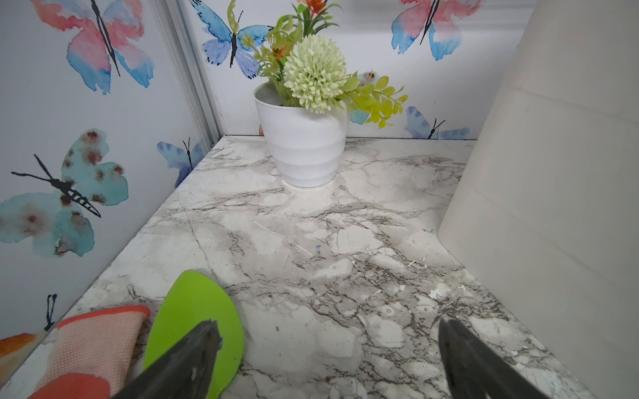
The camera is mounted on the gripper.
white flower pot pixel	[304, 148]
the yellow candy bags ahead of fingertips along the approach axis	not in this picture
